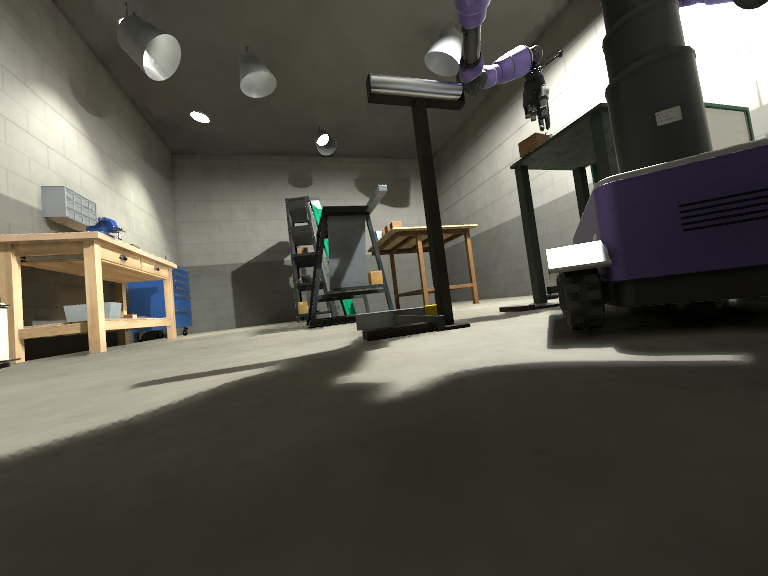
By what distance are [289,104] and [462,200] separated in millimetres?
3481

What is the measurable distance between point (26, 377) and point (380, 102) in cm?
152.5

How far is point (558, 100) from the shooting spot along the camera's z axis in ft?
12.319

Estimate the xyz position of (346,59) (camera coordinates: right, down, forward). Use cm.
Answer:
(-49.0, -298.8, 395.4)

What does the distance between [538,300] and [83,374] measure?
1930 mm

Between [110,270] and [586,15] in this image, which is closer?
[110,270]

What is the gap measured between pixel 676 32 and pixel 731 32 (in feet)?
9.398

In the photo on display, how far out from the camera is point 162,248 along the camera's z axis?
4.815 meters

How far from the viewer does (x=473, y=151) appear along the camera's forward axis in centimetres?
551.5

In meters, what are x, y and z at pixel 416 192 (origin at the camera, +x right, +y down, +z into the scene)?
(0.740, -2.174, 6.882)

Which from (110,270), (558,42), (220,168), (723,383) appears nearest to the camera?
(723,383)

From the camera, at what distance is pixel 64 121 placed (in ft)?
9.489

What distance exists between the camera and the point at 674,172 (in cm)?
49.2

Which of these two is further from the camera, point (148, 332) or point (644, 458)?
point (148, 332)

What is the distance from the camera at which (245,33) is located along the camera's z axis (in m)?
3.436

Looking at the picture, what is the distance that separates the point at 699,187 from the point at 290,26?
4343 millimetres

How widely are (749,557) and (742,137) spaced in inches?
94.11

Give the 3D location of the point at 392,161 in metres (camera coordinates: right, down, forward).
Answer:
(0.191, -2.839, 6.786)

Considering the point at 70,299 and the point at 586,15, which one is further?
the point at 586,15

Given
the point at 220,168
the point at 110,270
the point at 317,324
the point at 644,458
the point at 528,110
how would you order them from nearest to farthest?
the point at 644,458, the point at 528,110, the point at 317,324, the point at 110,270, the point at 220,168

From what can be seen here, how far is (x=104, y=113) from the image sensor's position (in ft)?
11.725

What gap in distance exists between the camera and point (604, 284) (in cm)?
57.2

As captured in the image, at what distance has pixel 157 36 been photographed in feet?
10.127
